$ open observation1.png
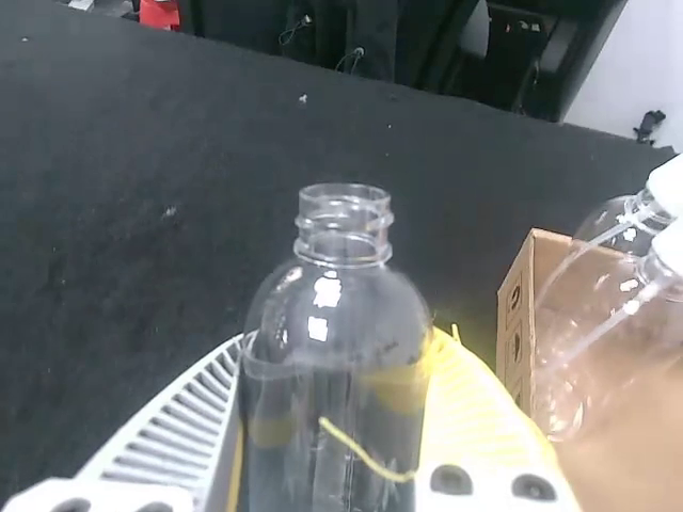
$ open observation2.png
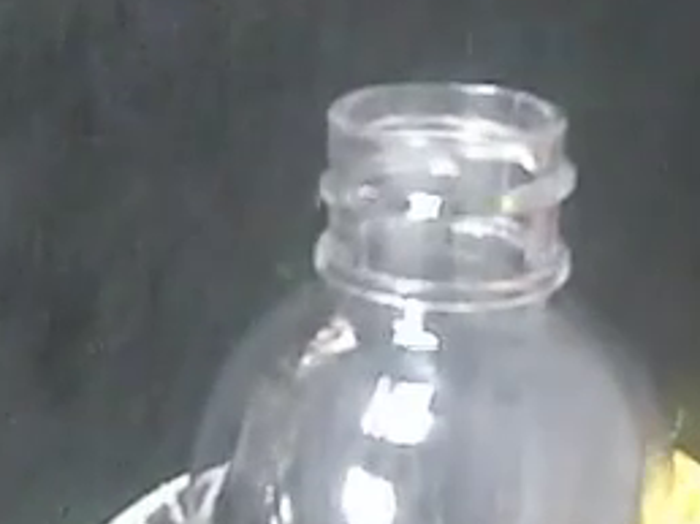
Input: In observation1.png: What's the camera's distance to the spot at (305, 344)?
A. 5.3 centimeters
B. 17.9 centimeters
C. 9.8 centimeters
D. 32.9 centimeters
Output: C.
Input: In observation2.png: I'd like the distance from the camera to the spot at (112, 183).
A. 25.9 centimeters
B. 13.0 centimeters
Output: A.
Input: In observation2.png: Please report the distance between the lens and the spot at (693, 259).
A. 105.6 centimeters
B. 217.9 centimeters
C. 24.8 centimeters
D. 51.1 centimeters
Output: C.
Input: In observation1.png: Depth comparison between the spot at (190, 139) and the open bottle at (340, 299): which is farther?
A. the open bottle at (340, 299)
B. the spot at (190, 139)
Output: B.
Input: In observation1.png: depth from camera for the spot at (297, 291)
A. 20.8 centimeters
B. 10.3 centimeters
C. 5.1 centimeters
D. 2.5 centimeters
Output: B.
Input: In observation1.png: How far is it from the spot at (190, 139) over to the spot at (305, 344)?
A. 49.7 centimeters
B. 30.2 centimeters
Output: B.
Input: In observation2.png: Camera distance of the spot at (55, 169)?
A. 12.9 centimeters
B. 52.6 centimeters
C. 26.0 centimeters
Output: C.
